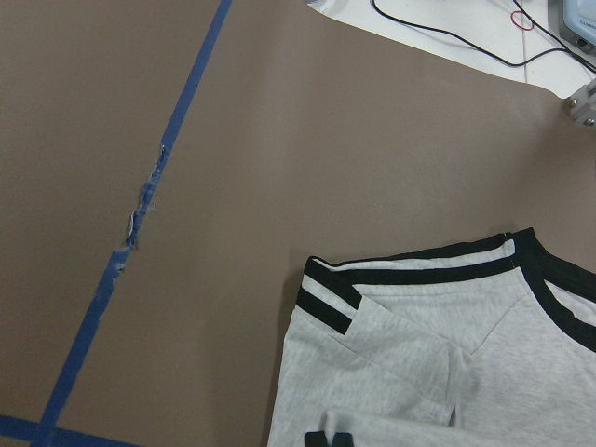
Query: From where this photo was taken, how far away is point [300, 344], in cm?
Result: 29.2 centimetres
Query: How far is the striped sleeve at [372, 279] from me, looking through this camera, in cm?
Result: 32.2 centimetres
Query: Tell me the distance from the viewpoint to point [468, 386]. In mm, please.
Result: 309 millimetres
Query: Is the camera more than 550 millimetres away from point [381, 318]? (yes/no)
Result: No
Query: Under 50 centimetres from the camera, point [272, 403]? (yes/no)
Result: Yes
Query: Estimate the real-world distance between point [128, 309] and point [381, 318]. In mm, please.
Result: 169 millimetres
